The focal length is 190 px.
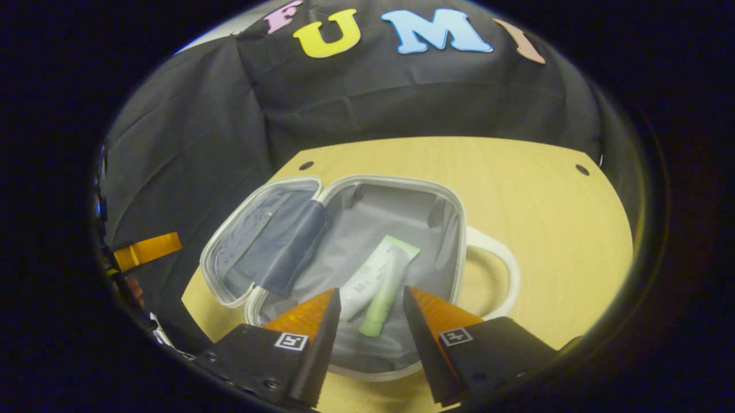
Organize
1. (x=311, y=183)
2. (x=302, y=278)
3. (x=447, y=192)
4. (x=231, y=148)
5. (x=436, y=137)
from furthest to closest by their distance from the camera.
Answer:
1. (x=231, y=148)
2. (x=436, y=137)
3. (x=311, y=183)
4. (x=302, y=278)
5. (x=447, y=192)

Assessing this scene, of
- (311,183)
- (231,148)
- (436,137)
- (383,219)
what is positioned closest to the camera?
(383,219)

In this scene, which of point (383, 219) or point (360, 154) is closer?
point (383, 219)

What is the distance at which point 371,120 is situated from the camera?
2.220 feet

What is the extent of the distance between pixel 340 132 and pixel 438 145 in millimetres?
481

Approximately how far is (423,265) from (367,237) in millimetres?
108

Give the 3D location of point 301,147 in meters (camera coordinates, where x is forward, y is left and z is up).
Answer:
(0.901, 0.367, 0.394)

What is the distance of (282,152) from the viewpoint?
950 millimetres

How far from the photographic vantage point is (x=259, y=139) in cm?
73.2

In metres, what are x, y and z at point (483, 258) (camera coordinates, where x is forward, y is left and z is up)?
(0.209, -0.158, -0.074)

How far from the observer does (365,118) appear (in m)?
0.679

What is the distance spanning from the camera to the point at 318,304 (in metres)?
0.115

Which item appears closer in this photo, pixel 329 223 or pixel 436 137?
pixel 329 223

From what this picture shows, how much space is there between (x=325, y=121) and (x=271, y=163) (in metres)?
0.412

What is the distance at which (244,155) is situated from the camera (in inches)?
26.95

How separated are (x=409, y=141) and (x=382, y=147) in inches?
3.60

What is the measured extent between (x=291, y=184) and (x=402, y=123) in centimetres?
51.7

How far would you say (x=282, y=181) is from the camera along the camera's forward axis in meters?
0.395

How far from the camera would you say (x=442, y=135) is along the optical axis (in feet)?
2.030

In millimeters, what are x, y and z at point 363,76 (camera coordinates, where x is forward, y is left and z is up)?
(538, 19, 604)

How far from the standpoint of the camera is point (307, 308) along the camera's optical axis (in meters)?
0.107

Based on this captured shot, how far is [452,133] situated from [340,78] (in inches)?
20.80
